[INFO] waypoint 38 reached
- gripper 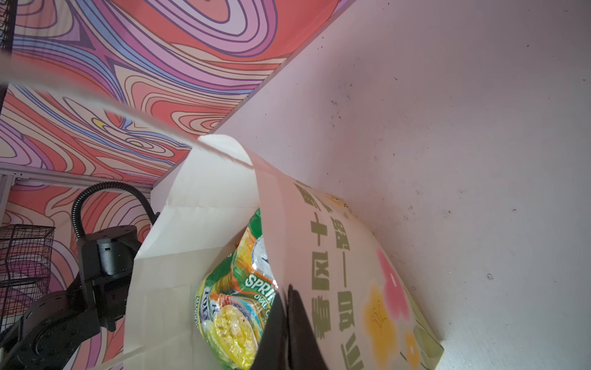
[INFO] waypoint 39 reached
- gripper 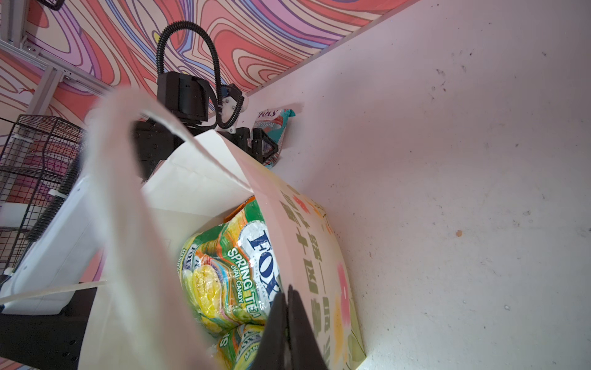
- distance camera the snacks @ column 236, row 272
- 0.208 metres.
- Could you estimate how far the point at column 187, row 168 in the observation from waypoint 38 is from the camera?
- 0.168 metres.
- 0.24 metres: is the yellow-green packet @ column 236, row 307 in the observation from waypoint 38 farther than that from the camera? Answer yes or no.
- No.
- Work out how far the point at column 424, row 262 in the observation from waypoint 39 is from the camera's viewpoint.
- 0.267 metres.
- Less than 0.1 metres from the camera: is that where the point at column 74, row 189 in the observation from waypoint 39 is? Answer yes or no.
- No.
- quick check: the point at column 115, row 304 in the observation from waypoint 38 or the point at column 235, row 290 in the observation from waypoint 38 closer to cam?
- The point at column 235, row 290 in the observation from waypoint 38.
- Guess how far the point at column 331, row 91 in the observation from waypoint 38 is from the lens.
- 0.388 metres.
